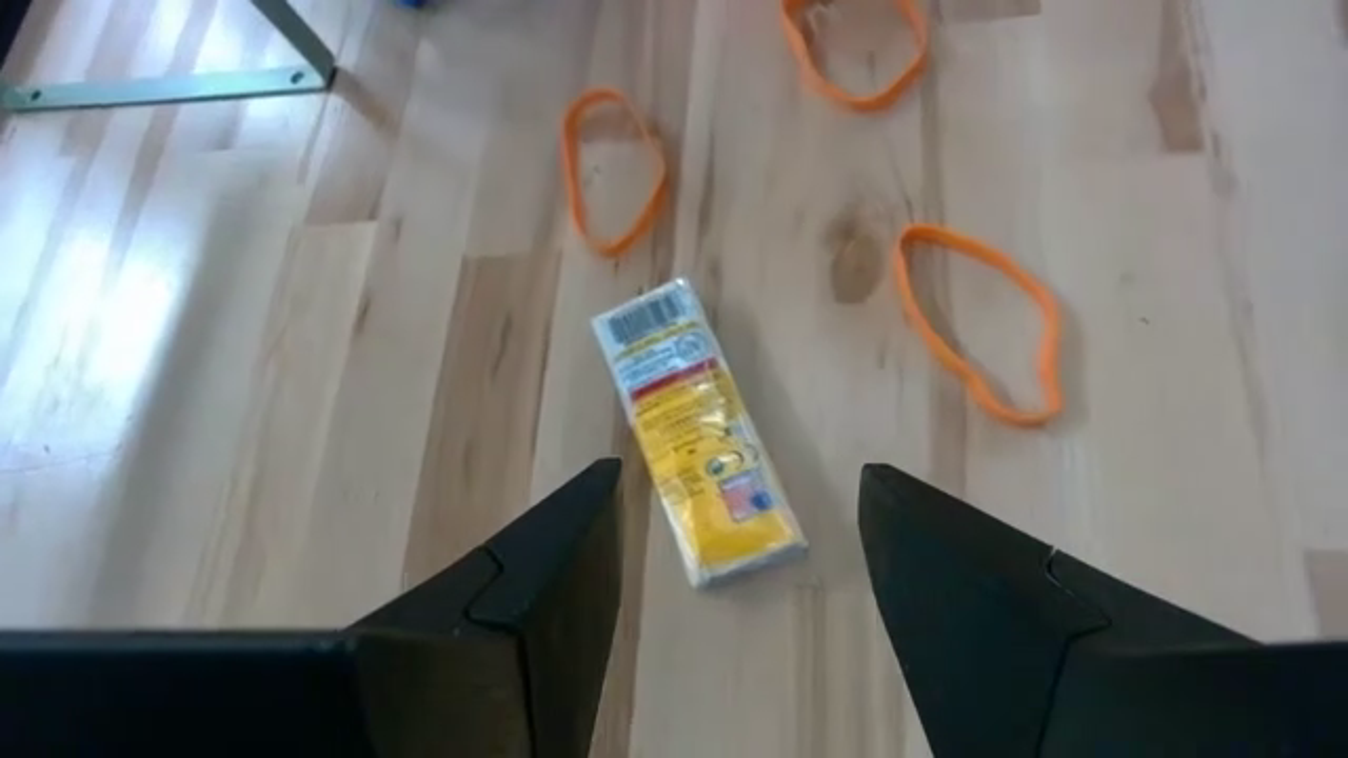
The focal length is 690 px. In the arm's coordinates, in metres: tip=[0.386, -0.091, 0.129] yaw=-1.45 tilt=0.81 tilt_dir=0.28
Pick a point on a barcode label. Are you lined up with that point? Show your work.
Barcode label: at (658, 312)
Going straight down, the gripper lands at: (773, 604)
Error right in the picture ≈ -0.031 m
Error up in the picture ≈ 0.092 m
Picture right, in the arm's axes = (cos(yaw), sin(yaw)) = (cos(-1.45), sin(-1.45)) = (0.121, -0.993)
Picture up, in the arm's axes = (-sin(yaw), cos(yaw)) = (0.993, 0.121)
Move = error right × picture right + error up × picture up = -0.031 × (0.121, -0.993) + 0.092 × (0.993, 0.121) = (0.088, 0.042) m
Goal = tip + move = (0.386, -0.091) + (0.088, 0.042) = (0.474, -0.049) m
Distance to move = √(0.088² + 0.042²) = 0.098 m
Lined up (within 0.02 m)? 0.098 ≥ 0.02, so no
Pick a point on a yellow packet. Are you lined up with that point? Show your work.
Yellow packet: at (719, 485)
Going straight down, the gripper lands at: (773, 604)
Error right in the picture ≈ -0.013 m
Error up in the picture ≈ 0.033 m
Picture right, in the arm's axes = (cos(yaw), sin(yaw)) = (cos(-1.45), sin(-1.45)) = (0.121, -0.993)
Picture up, in the arm's axes = (-sin(yaw), cos(yaw)) = (0.993, 0.121)
Move = error right × picture right + error up × picture up = -0.013 × (0.121, -0.993) + 0.033 × (0.993, 0.121) = (0.031, 0.017) m
Goal = tip + move = (0.386, -0.091) + (0.031, 0.017) = (0.417, -0.074) m
Distance to move = √(0.031² + 0.017²) = 0.035 m
Lined up (within 0.02 m)? 0.035 ≥ 0.02, so no
